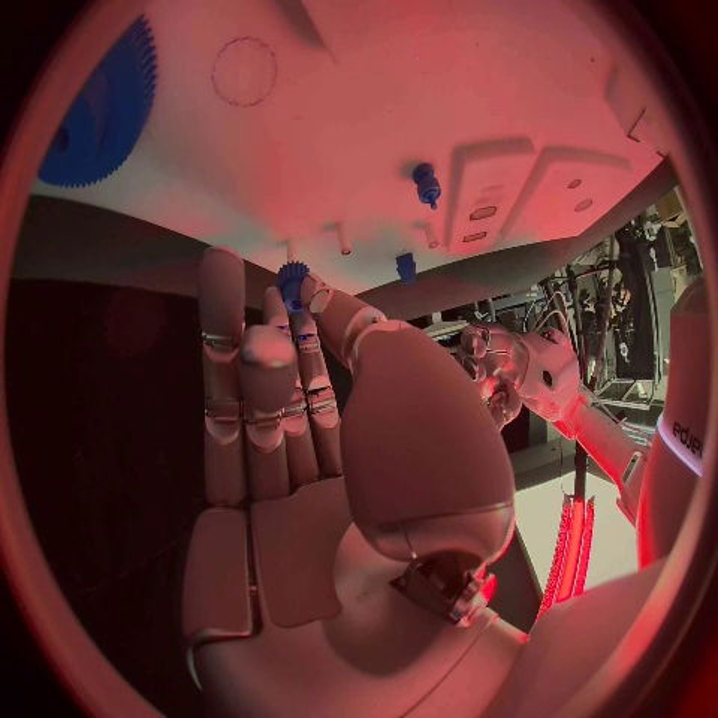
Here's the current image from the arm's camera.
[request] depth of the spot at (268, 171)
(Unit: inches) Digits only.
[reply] 3
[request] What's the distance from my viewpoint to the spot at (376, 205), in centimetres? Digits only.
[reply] 12
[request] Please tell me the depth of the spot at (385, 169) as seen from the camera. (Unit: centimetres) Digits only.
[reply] 9
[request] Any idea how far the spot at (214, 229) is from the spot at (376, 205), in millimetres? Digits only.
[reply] 107
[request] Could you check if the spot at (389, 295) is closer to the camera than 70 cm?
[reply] yes
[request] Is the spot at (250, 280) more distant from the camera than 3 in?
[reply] yes
